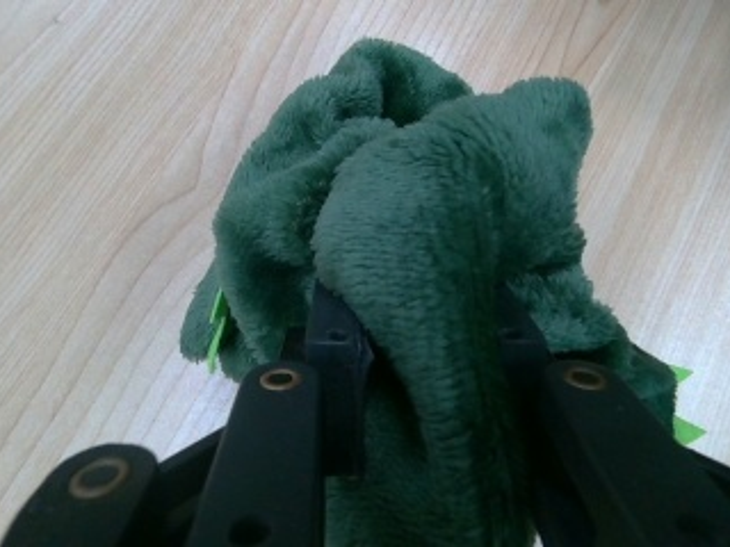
**Question:** Distance of the surface at column 598, row 105 from the lens, in mm?
**Answer:** approx. 221 millimeters

**Question:** Depth-wise, the surface at column 377, row 333 or the surface at column 655, row 260: which comes first?
**Answer:** the surface at column 377, row 333

**Question:** What's the depth of the surface at column 430, row 39 in this frame, in mm?
**Answer:** approx. 223 millimeters

**Question:** Tell me the distance from the viewpoint to the surface at column 601, row 144. Measure in mm.
**Answer:** approx. 218 millimeters

**Question:** Tell me if the surface at column 268, row 402 is farther away than the surface at column 516, row 69. Write 1 for yes and 0 for no.
**Answer:** 0

